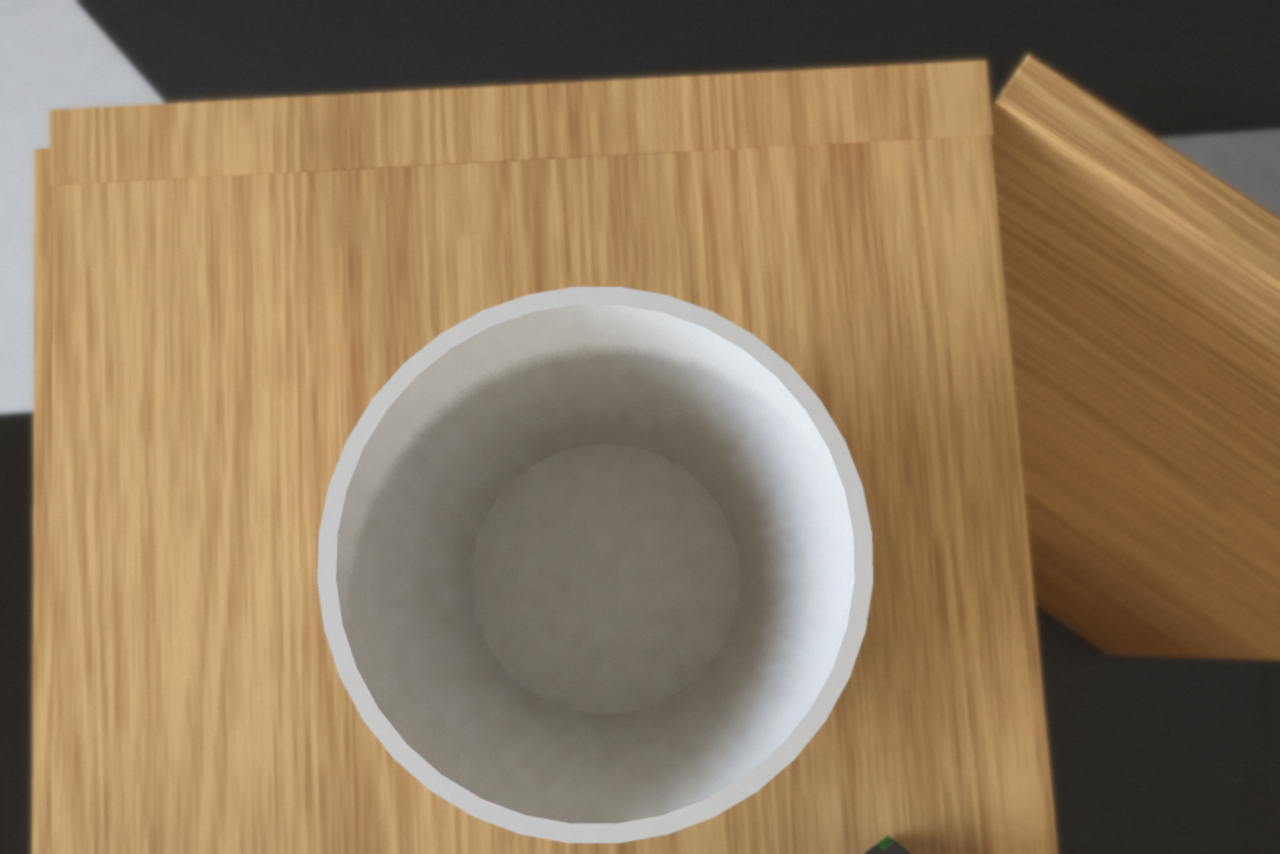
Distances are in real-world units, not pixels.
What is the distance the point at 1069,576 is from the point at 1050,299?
324 millimetres

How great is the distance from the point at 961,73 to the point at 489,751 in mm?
183

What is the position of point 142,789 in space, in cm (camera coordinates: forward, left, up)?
(30.6, 10.4, -7.6)

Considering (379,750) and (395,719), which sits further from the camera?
(379,750)

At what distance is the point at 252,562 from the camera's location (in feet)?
1.028

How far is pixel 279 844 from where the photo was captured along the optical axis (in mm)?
305

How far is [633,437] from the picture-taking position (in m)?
0.307

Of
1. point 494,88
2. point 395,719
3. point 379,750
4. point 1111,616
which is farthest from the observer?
point 1111,616

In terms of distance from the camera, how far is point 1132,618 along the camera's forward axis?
69.7cm

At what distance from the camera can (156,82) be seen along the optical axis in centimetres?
120.6

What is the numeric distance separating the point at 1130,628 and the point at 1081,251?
0.399 meters

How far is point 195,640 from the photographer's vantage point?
1.020ft

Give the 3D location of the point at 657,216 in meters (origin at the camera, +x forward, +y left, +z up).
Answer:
(0.324, -0.004, 0.047)

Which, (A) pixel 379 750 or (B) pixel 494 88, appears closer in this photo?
(A) pixel 379 750

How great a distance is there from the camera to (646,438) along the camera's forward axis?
305 millimetres

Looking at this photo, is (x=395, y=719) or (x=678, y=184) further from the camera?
(x=678, y=184)

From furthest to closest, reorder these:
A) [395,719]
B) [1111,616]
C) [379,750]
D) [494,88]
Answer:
[1111,616] > [494,88] > [379,750] > [395,719]

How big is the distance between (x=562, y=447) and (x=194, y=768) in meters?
0.102

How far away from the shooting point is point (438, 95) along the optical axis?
1.075ft

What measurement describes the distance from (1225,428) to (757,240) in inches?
6.73

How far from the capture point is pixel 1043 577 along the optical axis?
74.2 centimetres

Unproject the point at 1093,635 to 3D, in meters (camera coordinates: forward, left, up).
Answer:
(0.792, -0.245, -0.113)

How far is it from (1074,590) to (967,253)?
1.445 feet
